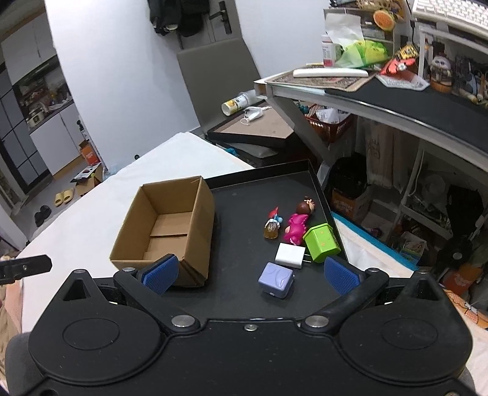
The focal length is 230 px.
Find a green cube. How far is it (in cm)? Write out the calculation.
Position in the image: (321, 242)
Edge pixels: (307, 249), (334, 237)
Span in the image = sqrt((334 - 307)**2 + (249 - 237)**2) = 30 px
Real span ~ 4.9 cm
Distance = focal length * real span / span in the image = 230 * 4.9 / 30 = 37.6 cm
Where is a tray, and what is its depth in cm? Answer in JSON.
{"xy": [244, 195], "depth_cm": 52.9}
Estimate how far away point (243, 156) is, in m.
0.752
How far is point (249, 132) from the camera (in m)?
0.823
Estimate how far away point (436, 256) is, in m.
0.541
